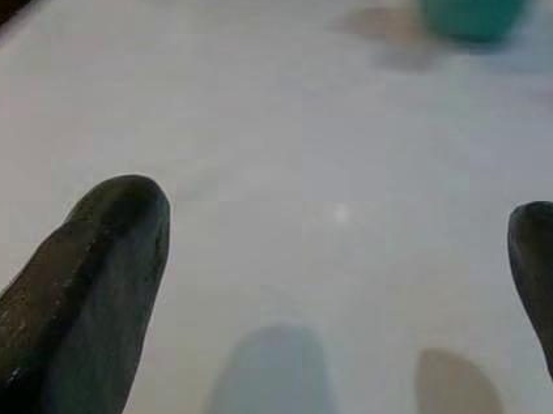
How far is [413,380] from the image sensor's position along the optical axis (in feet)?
0.426

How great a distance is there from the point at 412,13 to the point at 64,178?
0.243 metres

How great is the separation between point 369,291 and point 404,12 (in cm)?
24.4

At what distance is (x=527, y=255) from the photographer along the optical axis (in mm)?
94

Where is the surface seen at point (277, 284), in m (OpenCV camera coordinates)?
(0.001, 0.022, 0.153)

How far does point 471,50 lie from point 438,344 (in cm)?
20.4

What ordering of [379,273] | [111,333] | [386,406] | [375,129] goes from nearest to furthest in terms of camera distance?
1. [111,333]
2. [386,406]
3. [379,273]
4. [375,129]

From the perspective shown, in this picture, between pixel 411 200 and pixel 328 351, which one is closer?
pixel 328 351

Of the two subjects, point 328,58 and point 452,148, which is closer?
point 452,148

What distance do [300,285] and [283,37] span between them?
0.188 metres

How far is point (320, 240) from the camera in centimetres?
16.7

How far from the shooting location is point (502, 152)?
0.208m

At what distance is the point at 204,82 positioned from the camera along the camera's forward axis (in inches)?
9.93

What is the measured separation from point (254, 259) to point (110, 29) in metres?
0.209

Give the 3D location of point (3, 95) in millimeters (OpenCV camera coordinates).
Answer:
(-122, -50, 241)

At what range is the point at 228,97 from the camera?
242mm

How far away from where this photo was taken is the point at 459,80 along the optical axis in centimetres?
25.8

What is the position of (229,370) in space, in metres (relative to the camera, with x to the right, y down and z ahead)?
(-0.011, 0.039, 0.132)

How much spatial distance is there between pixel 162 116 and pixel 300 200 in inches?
3.13

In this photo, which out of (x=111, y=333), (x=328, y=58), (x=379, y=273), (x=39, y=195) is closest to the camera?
(x=111, y=333)

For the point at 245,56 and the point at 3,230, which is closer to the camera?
the point at 3,230

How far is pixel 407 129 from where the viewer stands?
221 mm

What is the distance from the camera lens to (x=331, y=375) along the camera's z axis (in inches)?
5.15
